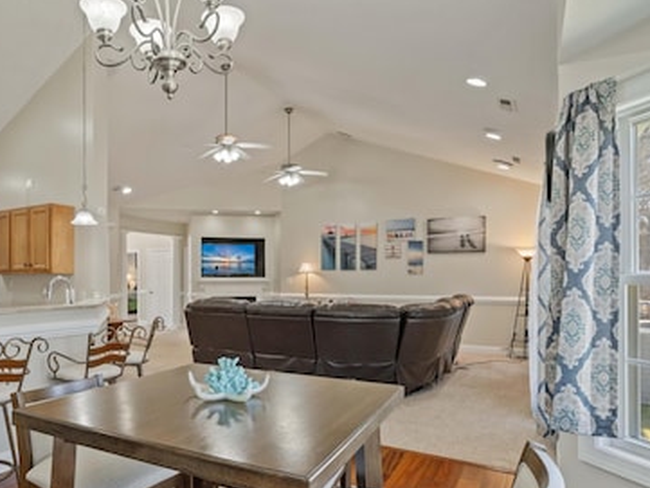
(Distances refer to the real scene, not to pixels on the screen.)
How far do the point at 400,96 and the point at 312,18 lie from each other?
1.63 metres

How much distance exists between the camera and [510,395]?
17.6ft

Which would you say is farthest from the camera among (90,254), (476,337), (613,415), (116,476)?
(476,337)

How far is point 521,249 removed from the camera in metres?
8.48

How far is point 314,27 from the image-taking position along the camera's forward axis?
404cm

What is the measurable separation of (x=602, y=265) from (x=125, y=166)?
22.1ft

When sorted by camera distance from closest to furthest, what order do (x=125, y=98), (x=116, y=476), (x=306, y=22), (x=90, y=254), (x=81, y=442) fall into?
(x=81, y=442) → (x=116, y=476) → (x=306, y=22) → (x=90, y=254) → (x=125, y=98)

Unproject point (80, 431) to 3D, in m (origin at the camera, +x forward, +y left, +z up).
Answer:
(1.20, 0.67, -0.51)

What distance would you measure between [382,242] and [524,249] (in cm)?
225

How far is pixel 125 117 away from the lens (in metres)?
6.26

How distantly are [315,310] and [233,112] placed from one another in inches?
143

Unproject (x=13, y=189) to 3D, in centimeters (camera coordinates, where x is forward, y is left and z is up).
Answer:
(523, 364, 65)

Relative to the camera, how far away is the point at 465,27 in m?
3.43

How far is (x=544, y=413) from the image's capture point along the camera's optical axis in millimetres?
2536

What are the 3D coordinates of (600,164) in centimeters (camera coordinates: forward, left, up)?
(242, -115, 32)

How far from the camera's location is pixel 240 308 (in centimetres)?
539

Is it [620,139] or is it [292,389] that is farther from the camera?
[620,139]

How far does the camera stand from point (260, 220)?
417 inches

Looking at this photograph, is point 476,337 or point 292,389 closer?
point 292,389

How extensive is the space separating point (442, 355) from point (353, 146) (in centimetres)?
505

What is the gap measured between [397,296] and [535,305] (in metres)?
6.46

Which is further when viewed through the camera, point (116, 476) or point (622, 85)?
point (622, 85)

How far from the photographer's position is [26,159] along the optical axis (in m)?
5.20
